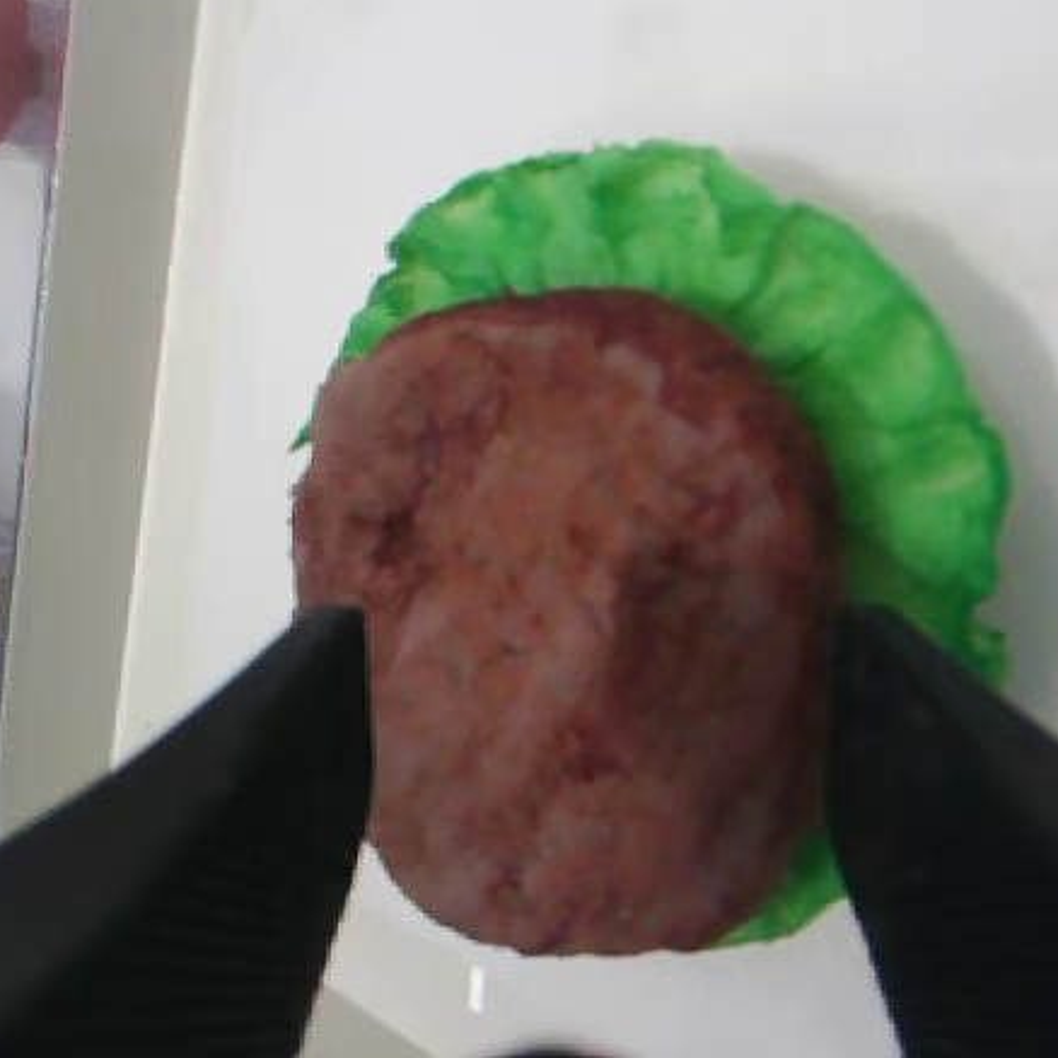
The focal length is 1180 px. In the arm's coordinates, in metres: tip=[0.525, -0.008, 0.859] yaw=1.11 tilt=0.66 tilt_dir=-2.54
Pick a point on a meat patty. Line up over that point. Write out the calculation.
Meat patty: pixel (564, 491)
Going straight down, the gripper lands at: (708, 637)
Gap right in the picture ≈ -0.019 m
Gap up in the picture ≈ 0.016 m
Picture right, in the arm's axes = (cos(yaw), sin(yaw)) = (cos(1.11), sin(1.11)) = (0.445, 0.896)
Picture up, in the arm's axes = (-sin(yaw), cos(yaw)) = (-0.896, 0.445)
Move = gap right × picture right + gap up × picture up = -0.019 × (0.445, 0.896) + 0.016 × (-0.896, 0.445) = (-0.023, -0.010) m
Target = tip + move = (0.525, -0.008) + (-0.023, -0.010) = (0.502, -0.018) m
Distance to move = √((-0.023)² + (-0.010)²) = 0.025 m
Lined up before moving (within 0.02 m)? 0.025 ≥ 0.02, so no
